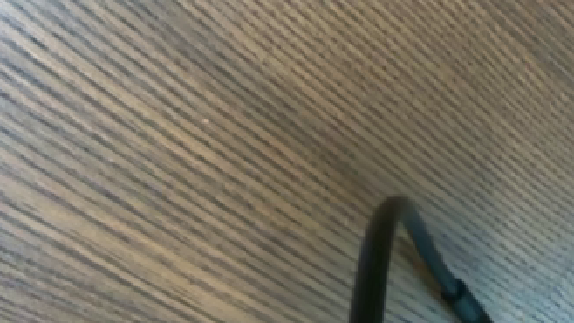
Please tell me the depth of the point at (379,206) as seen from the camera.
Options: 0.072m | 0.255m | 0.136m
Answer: 0.136m
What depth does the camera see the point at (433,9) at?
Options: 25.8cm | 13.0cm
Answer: 13.0cm
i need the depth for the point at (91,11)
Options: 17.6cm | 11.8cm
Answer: 11.8cm
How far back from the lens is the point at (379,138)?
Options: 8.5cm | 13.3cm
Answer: 13.3cm
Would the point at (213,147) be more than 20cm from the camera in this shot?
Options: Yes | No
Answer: No
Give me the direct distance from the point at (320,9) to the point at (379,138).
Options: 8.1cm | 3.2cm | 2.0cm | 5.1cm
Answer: 3.2cm
